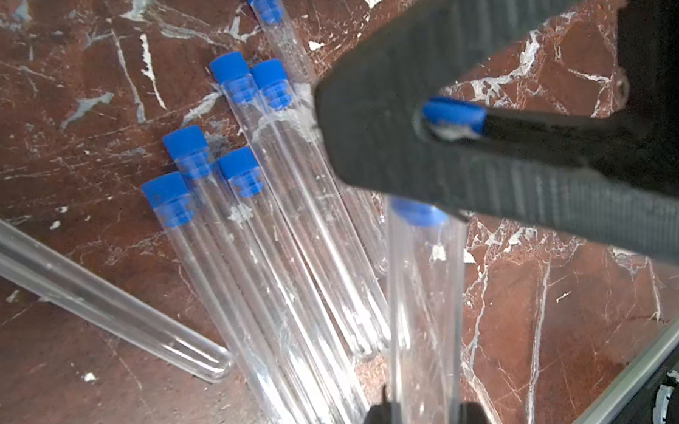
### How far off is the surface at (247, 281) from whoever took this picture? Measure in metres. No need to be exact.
about 0.21 m

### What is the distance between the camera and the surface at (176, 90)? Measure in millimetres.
about 208 mm

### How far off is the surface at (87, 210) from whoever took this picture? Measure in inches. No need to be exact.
about 8 in

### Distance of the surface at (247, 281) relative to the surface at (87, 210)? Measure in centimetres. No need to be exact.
about 7 cm

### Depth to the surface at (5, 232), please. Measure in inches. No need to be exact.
about 7 in

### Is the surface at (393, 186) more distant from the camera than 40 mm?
yes

